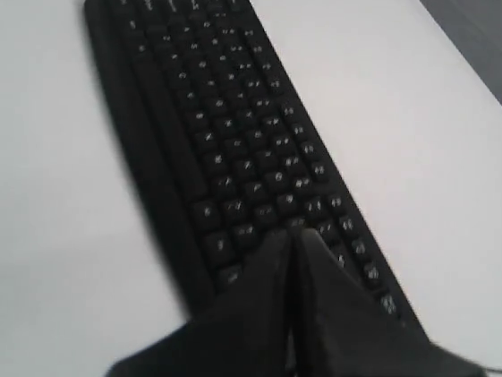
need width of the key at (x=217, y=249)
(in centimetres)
Somewhere near 1.7 centimetres.
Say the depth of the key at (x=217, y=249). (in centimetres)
Maybe 27.0 centimetres.
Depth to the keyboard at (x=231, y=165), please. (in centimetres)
The keyboard at (x=231, y=165) sits about 30.5 centimetres away.
